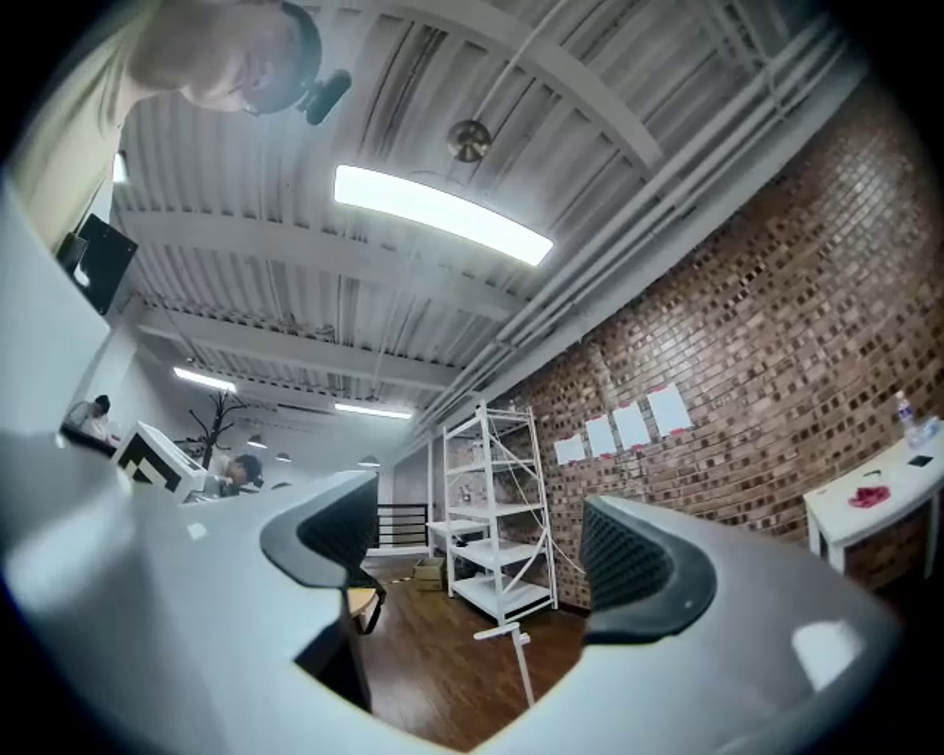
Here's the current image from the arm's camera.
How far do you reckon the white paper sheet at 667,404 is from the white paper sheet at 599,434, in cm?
55.7

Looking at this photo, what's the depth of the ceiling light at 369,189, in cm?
80.4

